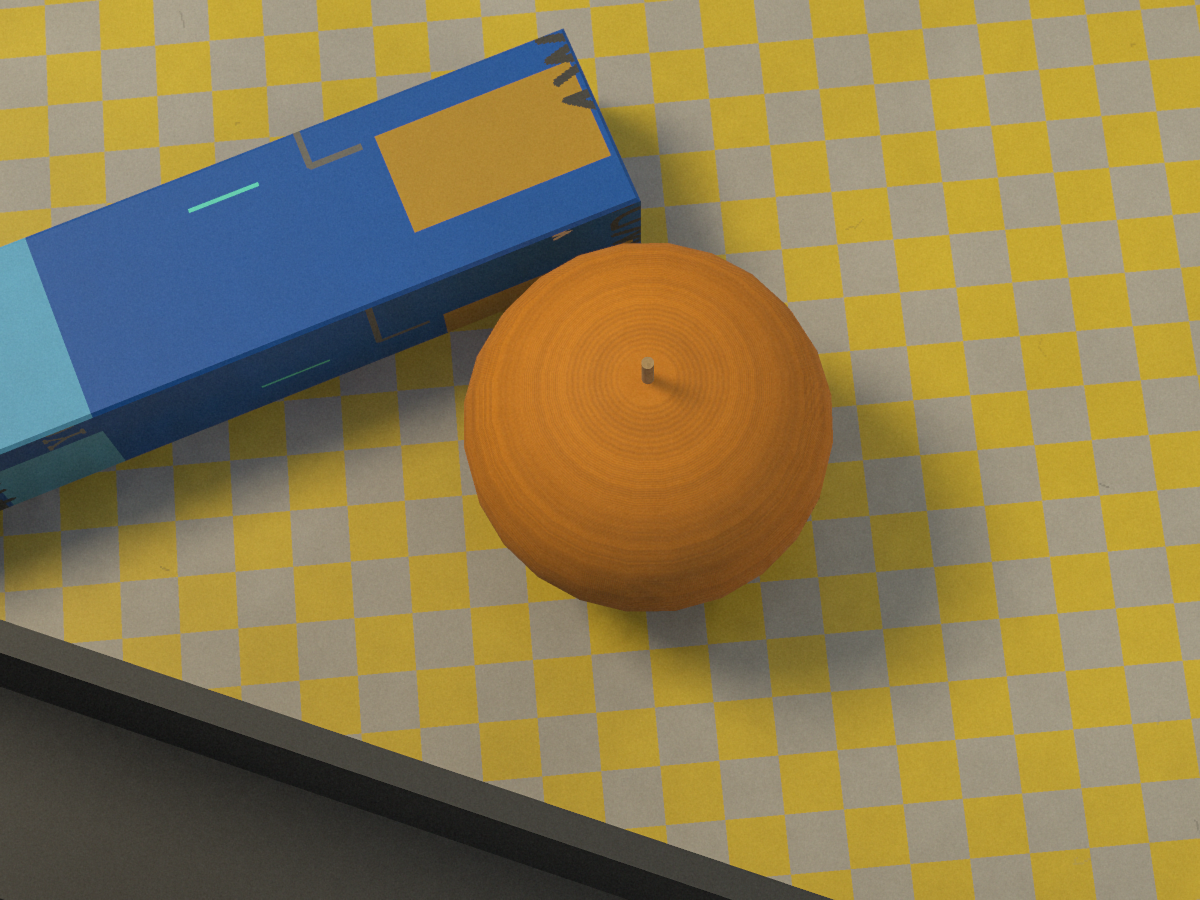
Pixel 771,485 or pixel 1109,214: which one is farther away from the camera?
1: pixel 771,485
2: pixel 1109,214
2

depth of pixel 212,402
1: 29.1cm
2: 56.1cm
2

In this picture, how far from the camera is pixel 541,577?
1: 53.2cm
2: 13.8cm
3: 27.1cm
1

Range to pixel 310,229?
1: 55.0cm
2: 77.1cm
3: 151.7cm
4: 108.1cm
1

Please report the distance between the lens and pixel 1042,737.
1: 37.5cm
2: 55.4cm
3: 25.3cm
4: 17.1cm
2

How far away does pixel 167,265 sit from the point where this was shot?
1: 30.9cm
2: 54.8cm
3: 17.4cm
2

